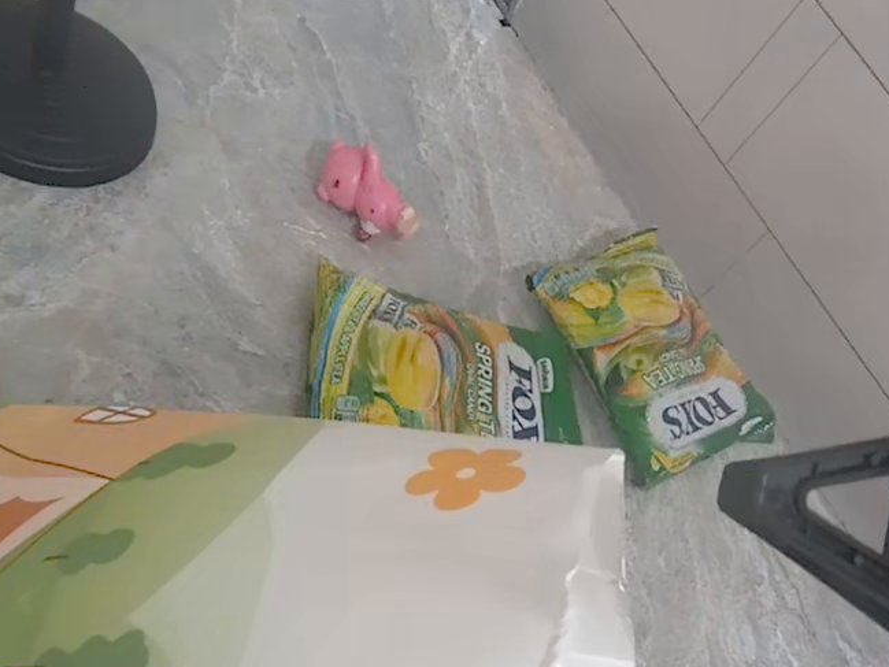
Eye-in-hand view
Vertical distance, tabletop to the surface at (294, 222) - 0.0 cm.
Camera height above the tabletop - 39.2 cm.
